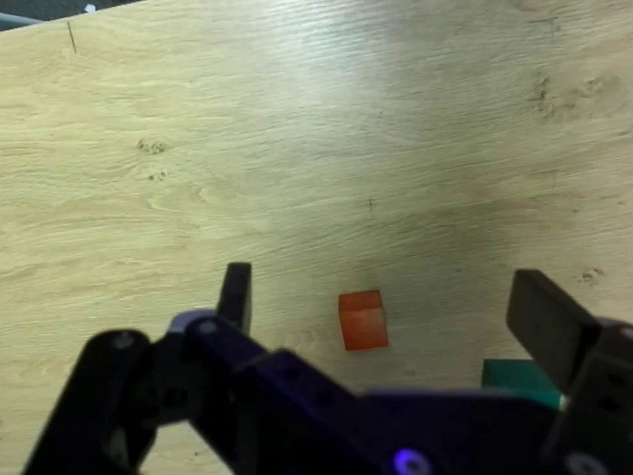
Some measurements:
How much distance lies between the table located at (250, 165) and point (131, 23), point to point? (in centimetres) Round it. Just the number.
15
Which is closer to the camera if you compare point (303, 372) and the table located at (250, 165)?
point (303, 372)
Report the depth value at point (531, 210). (in centimetres) Round it. Just the number.
43
How distant is point (303, 372) from point (121, 177)? (in centimetres) Round it. Just the number.
40
Could you check if point (281, 346) is closer to the camera than 90cm?
yep
distance camera point (131, 23)
(in centimetres) Round it. Just the number.
40
Report the depth value at point (121, 177). (in centimetres) Round it. Just the number.
44
Which of point (308, 148) and point (556, 289) is at the front, depth-wise?
point (556, 289)
